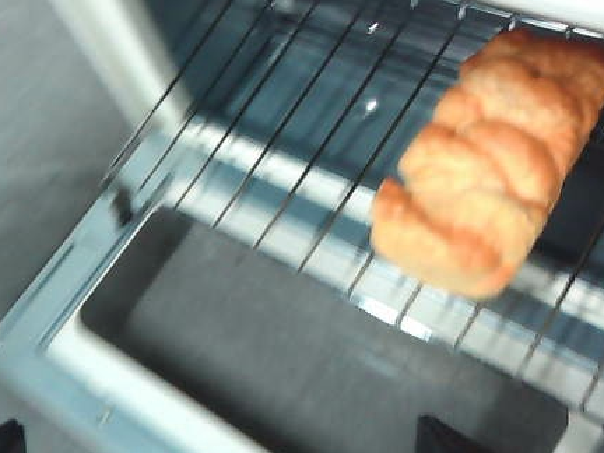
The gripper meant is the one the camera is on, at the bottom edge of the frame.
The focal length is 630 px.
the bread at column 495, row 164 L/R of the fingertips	Right
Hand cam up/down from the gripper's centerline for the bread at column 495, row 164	Up
